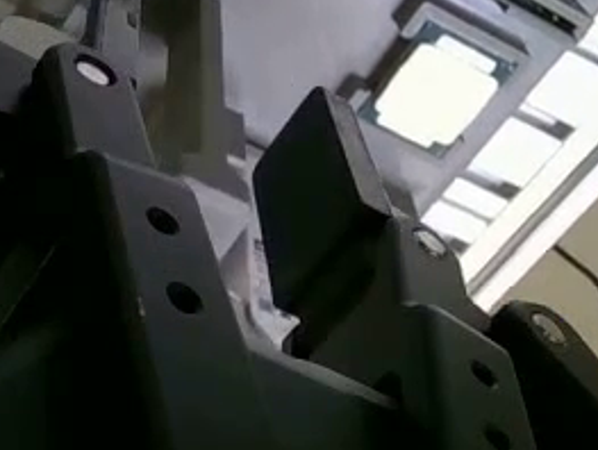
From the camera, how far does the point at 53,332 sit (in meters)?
0.079

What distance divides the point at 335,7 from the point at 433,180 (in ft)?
0.343

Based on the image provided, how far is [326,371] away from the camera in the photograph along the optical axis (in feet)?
0.305

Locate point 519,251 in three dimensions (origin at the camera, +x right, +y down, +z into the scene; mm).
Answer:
(110, 12, 478)

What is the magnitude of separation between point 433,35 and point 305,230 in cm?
25.4

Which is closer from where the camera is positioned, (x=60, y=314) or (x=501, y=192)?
(x=60, y=314)

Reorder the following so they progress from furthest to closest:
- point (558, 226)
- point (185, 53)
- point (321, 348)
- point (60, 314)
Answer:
point (558, 226) → point (185, 53) → point (321, 348) → point (60, 314)

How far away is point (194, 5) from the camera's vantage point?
14.06 inches

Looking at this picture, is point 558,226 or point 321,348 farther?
point 558,226

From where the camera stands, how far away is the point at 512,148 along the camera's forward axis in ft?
1.431

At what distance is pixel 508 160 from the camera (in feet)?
1.443

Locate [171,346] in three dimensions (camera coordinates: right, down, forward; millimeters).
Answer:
(-10, 10, 73)

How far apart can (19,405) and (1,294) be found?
30mm

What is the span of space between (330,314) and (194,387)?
0.056 meters

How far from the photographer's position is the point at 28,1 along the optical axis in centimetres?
35.5

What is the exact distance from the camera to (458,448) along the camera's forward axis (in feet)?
0.276

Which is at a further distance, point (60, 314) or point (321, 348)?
point (321, 348)

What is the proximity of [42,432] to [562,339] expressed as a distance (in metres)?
0.071

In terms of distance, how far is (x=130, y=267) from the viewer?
7.8cm

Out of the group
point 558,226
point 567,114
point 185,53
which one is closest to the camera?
point 185,53

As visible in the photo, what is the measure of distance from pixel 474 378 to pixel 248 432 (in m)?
0.034

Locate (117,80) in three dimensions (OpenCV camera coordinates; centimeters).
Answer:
(-2.3, -1.8, 11.3)

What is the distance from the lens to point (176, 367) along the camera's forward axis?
7.1 cm
